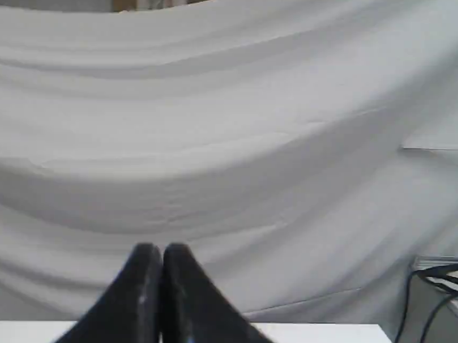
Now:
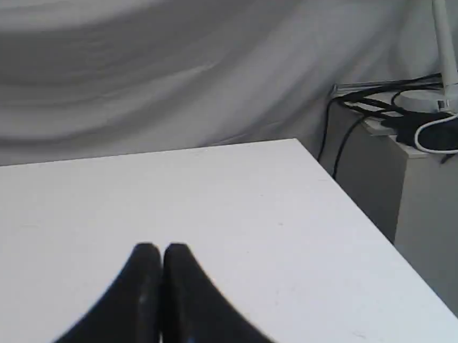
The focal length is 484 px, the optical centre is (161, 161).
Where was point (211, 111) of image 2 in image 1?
[282, 271]
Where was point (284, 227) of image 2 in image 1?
out of view
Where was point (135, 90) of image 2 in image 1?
[206, 242]
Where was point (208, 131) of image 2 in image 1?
[278, 292]
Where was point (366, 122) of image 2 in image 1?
[453, 303]
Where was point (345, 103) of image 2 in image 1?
[428, 278]
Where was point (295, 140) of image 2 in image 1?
[375, 325]
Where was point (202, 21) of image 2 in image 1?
[277, 183]
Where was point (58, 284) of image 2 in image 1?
out of view
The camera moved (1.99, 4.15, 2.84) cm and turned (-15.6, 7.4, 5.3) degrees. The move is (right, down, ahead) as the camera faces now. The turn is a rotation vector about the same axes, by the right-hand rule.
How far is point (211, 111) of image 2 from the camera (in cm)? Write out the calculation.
Match in image 1: (282, 271)
Lens distortion: small
Without the rotation = (282, 271) rotated by (15.6, -7.4, -5.3) degrees = (218, 128)
Parallax in y = 128 - 111 = 17 px
Pixels from centre = 128 - 161 = -33 px
Depth = (focal length · move down - pixels from centre · move ahead) / parallax = (484 · 4.15 - (-33) · 2.84) / 17 = (2008.6 - (-93.72)) / 17 = 2102.32 / 17 = 123.7 cm
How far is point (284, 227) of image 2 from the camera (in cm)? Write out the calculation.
Match in image 1: out of view, so can't triangulate
Depth ≈ 53.7 cm
